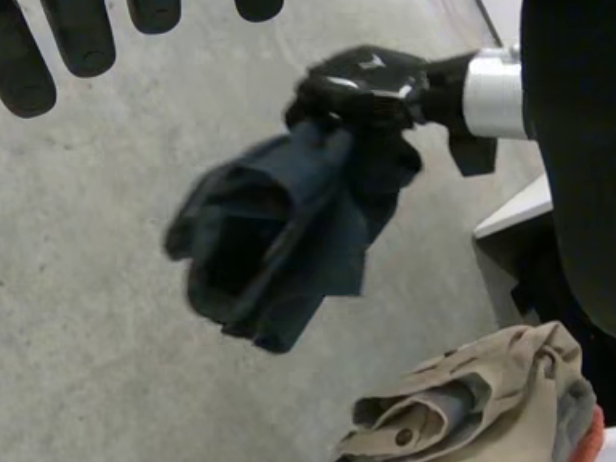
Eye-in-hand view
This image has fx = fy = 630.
How far is the spot at 217,76 from where the picture was taken in inches? Leave out the unit.
45.7
How far is the spot at 149,85 from me, looking through this camera in inches? Leave out the unit.
40.0
Check whether the distance from the camera to the spot at 103,419 exceeds 17 inches. Return a boolean.
True
